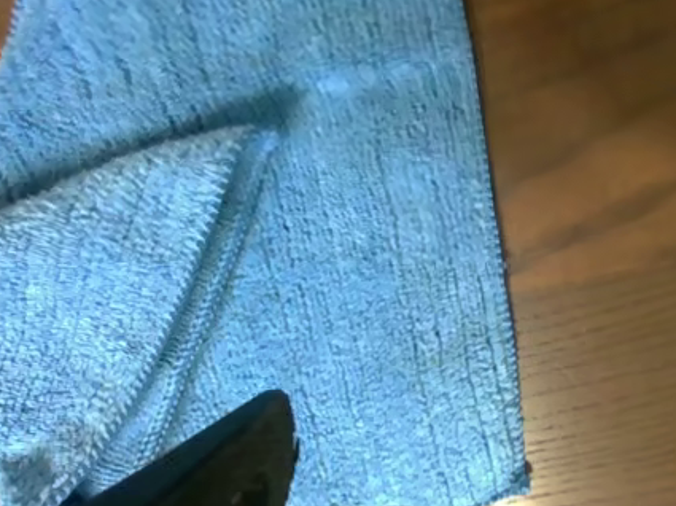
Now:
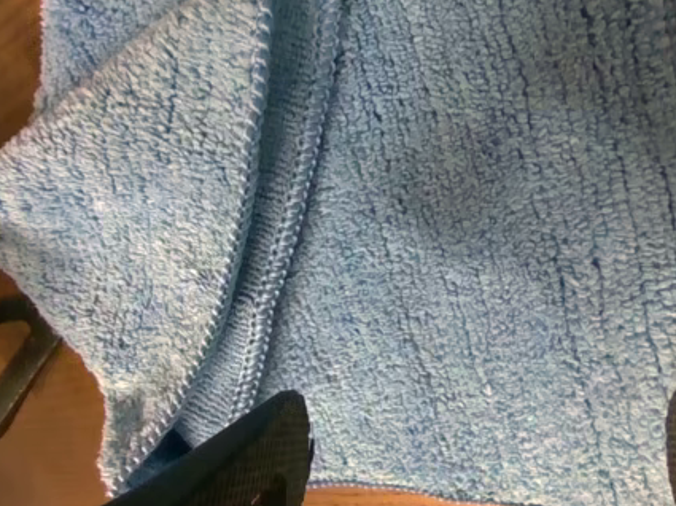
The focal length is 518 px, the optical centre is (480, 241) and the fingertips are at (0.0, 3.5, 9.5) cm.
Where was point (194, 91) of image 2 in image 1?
[153, 212]
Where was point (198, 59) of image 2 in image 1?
[161, 191]
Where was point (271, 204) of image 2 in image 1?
[195, 289]
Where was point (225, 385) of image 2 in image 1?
[132, 437]
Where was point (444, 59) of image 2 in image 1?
[340, 197]
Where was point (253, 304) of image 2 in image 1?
[171, 367]
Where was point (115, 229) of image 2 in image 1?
[42, 308]
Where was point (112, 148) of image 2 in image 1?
[67, 248]
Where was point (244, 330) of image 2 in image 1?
[159, 389]
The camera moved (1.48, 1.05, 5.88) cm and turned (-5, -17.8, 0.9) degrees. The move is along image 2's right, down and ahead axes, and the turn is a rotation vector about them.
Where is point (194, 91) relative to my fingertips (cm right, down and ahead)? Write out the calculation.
Same point in image 1: (153, 212)
Lens distortion: small
Without the rotation = (153, 212) rotated by (5, 17.8, -0.9) degrees = (344, 176)
Disparity in x = 344 − 194 = 150 px
Pixels from centre = 344 − 480 = -136 px
Depth = (focal length × move right − pixels from centre × move ahead) / disparity = (518 × 1.48 − (-136) × 5.88) / 150 = (766.64 − (-799.68)) / 150 = 1566.32 / 150 = 10.4 cm
Right of the camera = (x − centre x) × depth / focal length = (194 − 480) × 10.4 / 518 = -5.7 cm
Down from the camera = (y − centre y) × depth / focal length = (91 − 241) × 10.4 / 518 = -3.0 cm
Offset = (right, down, depth) − fingertips = (-5.7, -3.0, 10.4) − (0.0, 3.5, 9.5) = (-5.7, -6.5, 0.9) cm
Between the fingers? no
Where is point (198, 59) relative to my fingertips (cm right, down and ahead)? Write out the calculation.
Same point in image 1: (161, 191)
Lens distortion: small
Without the rotation = (161, 191) rotated by (5, 17.8, -0.9) degrees = (349, 157)
Disparity in x = 349 − 198 = 151 px
Pixels from centre = 349 − 480 = -131 px
Depth = (focal length × move right − pixels from centre × move ahead) / disparity = (518 × 1.48 − (-131) × 5.88) / 151 = (766.64 − (-770.28)) / 151 = 1536.92 / 151 = 10.2 cm
Right of the camera = (x − centre x) × depth / focal length = (198 − 480) × 10.2 / 518 = -5.6 cm
Down from the camera = (y − centre y) × depth / focal length = (59 − 241) × 10.2 / 518 = -3.6 cm
Offset = (right, down, depth) − fingertips = (-5.6, -3.6, 10.2) − (0.0, 3.5, 9.5) = (-5.6, -7.1, 0.7) cm
Between the fingers? no
